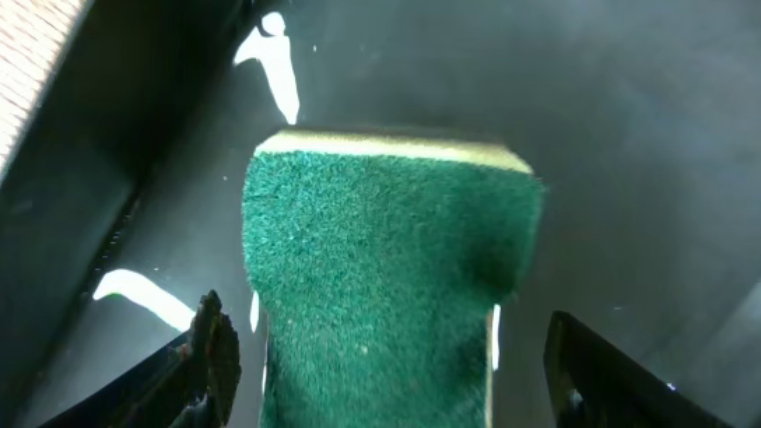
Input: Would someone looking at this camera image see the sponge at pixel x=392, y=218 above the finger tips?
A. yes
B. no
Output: A. yes
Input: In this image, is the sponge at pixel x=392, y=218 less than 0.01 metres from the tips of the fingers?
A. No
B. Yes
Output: A. No
